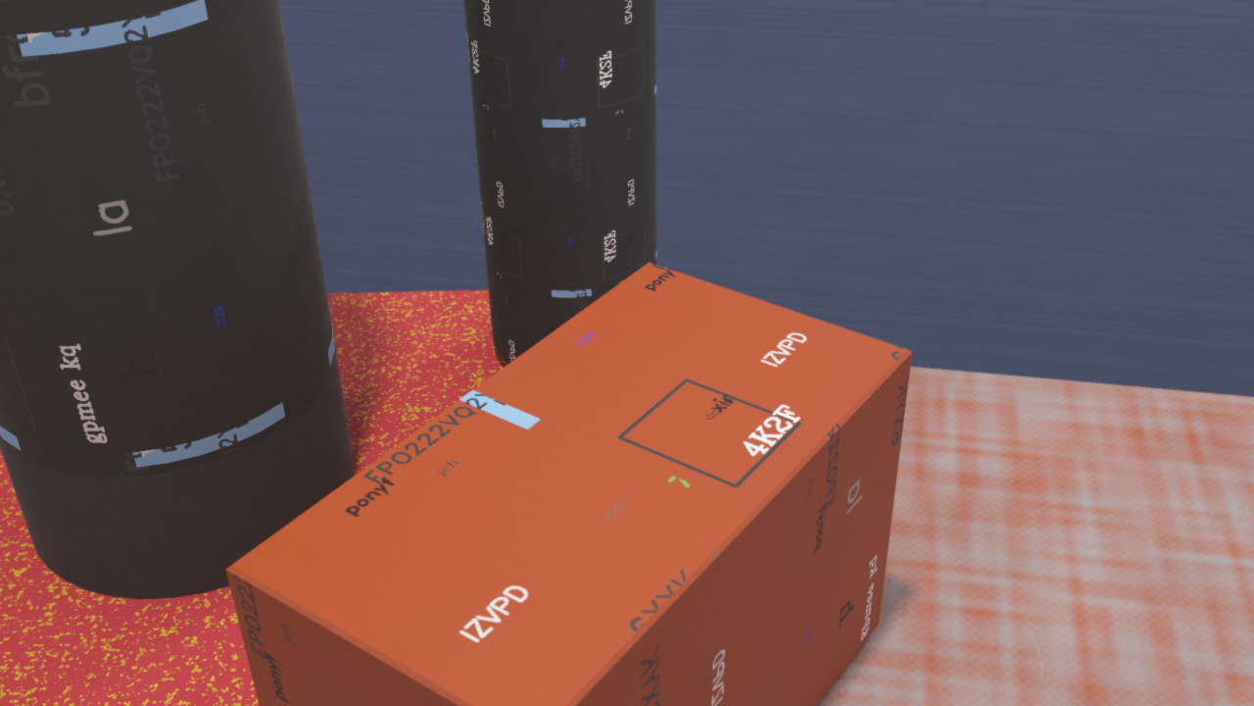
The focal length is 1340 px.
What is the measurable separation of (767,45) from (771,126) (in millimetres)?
48

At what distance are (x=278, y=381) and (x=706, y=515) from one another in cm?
13.4

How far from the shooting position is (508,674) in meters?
0.208

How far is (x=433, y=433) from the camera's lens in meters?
0.260

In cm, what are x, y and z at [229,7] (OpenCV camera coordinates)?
(-8.3, -7.2, 28.0)

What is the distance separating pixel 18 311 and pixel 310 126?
1.744ft

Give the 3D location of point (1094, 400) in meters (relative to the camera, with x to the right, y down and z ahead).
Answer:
(0.142, 0.014, 0.407)

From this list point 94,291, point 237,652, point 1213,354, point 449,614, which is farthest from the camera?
point 1213,354

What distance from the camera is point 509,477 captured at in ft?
0.817

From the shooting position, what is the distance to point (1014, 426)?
0.397m

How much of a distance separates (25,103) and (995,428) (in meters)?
0.273

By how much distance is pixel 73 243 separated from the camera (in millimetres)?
283

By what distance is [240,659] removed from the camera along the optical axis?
1.056 feet

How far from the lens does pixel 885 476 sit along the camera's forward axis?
294mm

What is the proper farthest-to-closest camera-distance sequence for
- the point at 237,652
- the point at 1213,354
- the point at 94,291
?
the point at 1213,354 > the point at 237,652 > the point at 94,291

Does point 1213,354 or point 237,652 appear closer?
point 237,652

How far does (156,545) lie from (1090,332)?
0.602 metres

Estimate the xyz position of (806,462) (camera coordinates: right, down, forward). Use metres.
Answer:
(0.034, 0.021, 0.252)

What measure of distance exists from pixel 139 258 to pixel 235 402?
46mm

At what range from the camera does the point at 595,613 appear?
0.219 meters

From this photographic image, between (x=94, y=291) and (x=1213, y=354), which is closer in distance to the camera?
(x=94, y=291)

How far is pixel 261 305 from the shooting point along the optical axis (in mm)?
314
